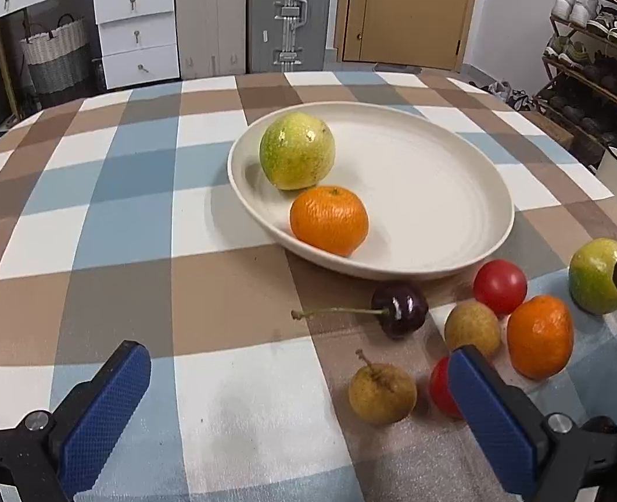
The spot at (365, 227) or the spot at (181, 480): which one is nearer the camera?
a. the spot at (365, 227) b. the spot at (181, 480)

b.

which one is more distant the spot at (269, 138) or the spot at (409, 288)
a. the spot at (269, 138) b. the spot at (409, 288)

a.

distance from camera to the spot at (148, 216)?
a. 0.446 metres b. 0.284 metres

b.

